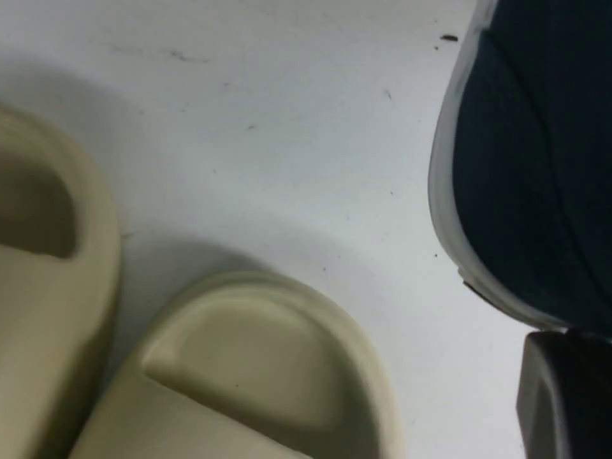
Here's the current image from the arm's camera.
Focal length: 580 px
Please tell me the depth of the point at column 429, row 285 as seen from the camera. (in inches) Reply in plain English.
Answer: The distance between the lens and the point at column 429, row 285 is 8.2 in.
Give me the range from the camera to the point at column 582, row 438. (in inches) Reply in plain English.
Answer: The camera sees the point at column 582, row 438 at a depth of 3.1 in.
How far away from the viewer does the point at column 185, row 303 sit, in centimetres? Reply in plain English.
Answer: The point at column 185, row 303 has a depth from the camera of 18.3 cm.
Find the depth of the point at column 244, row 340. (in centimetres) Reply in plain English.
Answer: Looking through the camera, the point at column 244, row 340 is about 18.7 cm away.
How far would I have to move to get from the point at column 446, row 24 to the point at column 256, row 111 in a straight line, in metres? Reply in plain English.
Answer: The distance separating the point at column 446, row 24 and the point at column 256, row 111 is roughly 0.075 m.
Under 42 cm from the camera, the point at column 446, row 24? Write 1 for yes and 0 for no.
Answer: 1
